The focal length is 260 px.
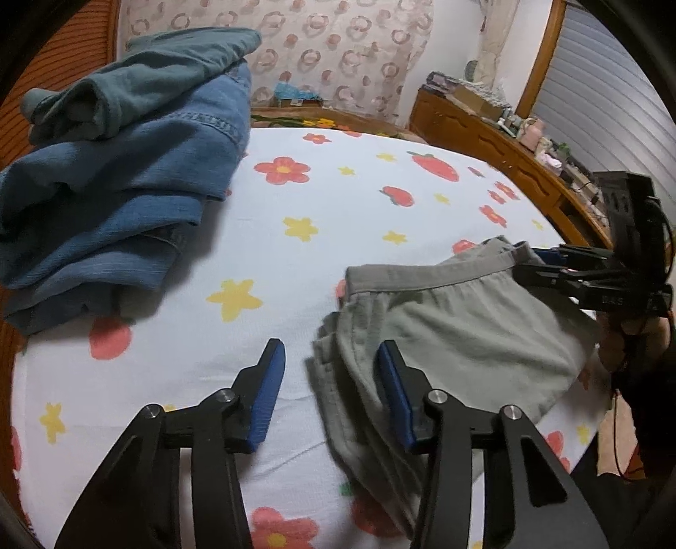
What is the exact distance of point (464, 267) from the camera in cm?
16.9

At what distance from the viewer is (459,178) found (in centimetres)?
32.2

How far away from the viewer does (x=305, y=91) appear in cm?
151.5

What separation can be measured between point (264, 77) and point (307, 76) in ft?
1.028

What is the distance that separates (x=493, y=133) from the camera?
1186 mm

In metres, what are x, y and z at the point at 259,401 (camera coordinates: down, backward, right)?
(0.038, -0.077, -0.023)

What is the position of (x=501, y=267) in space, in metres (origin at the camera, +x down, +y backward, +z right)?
(-0.014, -0.181, 0.138)

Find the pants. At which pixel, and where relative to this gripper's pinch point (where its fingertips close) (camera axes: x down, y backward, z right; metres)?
(456, 338), offset (-0.003, -0.011, 0.075)

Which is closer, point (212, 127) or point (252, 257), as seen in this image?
point (212, 127)

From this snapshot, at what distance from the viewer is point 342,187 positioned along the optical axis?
0.232 m

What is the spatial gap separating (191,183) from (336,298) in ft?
0.348

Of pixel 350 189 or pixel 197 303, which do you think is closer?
pixel 197 303

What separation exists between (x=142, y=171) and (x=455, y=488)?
17.6 cm

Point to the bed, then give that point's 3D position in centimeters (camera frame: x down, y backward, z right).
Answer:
(338, 237), at (-3.4, -18.7, 0.5)

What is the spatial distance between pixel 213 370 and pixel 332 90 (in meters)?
2.100

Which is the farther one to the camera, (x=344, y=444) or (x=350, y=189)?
(x=350, y=189)

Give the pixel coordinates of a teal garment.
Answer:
(140, 80)

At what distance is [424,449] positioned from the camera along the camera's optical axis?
0.064 m

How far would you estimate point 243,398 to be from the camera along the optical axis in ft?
0.250

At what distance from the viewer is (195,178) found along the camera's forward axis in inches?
4.73
